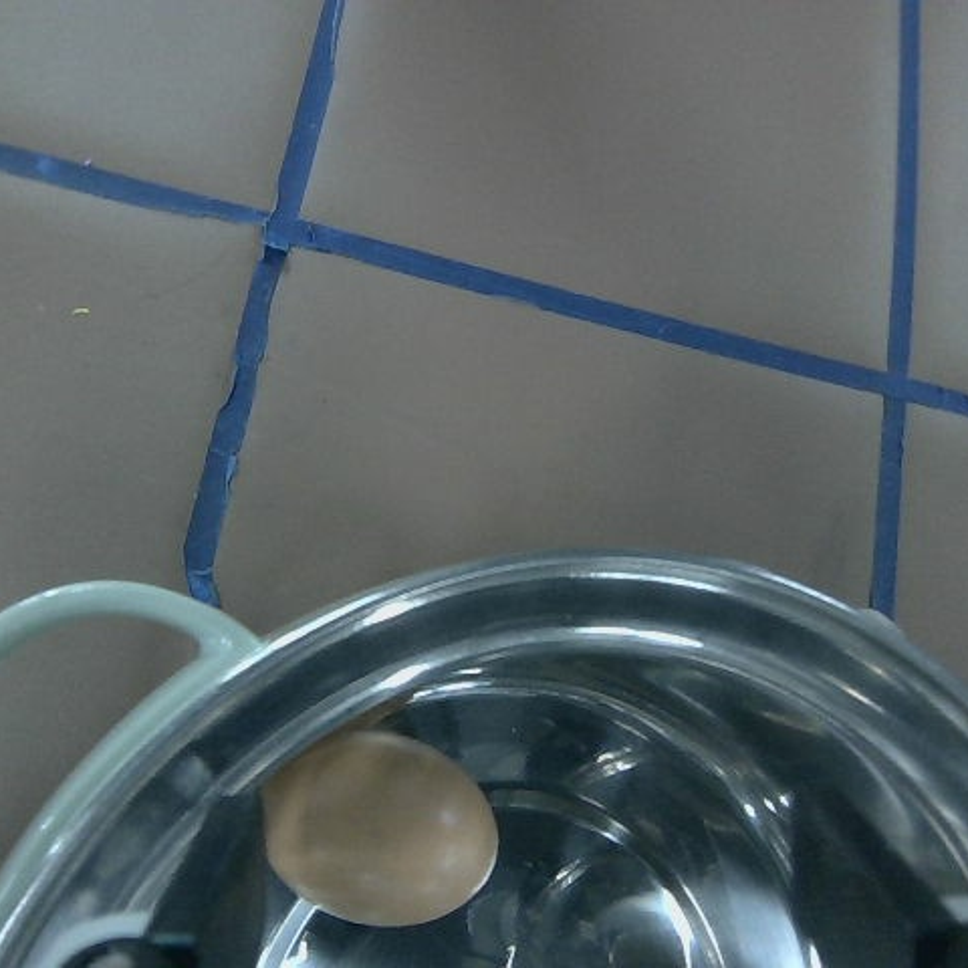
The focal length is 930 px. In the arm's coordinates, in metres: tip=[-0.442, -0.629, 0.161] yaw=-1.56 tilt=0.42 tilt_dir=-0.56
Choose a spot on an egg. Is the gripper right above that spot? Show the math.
Egg: pixel (380, 827)
Going straight down, the gripper lands at: (431, 789)
Offset right in the picture ≈ -0.013 m
Offset up in the picture ≈ -0.008 m
Picture right, in the arm's axes = (cos(yaw), sin(yaw)) = (cos(-1.56), sin(-1.56)) = (0.011, -1.000)
Picture up, in the arm's axes = (-sin(yaw), cos(yaw)) = (1.000, 0.011)
Move = offset right × picture right + offset up × picture up = -0.013 × (0.011, -1.000) + (-0.008) × (1.000, 0.011) = (-0.008, 0.013) m
Goal = tip + move = (-0.442, -0.629) + (-0.008, 0.013) = (-0.450, -0.616) m
Length of the move = √((-0.008)² + 0.013²) = 0.015 m
Lined up (within 0.02 m)? 0.015 < 0.02, so yes
